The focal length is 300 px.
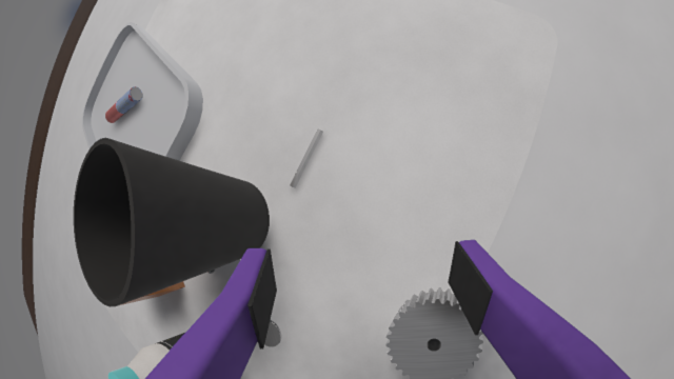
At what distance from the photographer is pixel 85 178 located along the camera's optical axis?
0.13 metres

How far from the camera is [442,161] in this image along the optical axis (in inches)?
6.45

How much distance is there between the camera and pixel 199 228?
0.14 meters

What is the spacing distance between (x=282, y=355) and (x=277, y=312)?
0.04m

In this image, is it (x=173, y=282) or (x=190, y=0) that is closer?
(x=173, y=282)

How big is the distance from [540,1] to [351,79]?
145 millimetres

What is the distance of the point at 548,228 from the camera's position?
0.455 ft

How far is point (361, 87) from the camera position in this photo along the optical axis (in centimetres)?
18.5

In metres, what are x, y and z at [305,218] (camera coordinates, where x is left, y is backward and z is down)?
(0.020, -0.194, 0.019)

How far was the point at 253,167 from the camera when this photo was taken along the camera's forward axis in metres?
0.21

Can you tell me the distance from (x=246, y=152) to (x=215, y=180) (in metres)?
0.06

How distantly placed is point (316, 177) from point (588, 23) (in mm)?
215

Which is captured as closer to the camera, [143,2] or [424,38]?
[424,38]

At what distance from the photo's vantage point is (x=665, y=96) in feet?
0.34

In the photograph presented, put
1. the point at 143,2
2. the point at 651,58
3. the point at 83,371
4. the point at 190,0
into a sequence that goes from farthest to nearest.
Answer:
the point at 83,371
the point at 143,2
the point at 190,0
the point at 651,58

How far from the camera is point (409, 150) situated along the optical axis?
0.17m

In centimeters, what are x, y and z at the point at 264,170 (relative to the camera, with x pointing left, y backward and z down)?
(5.1, -20.9, -1.4)
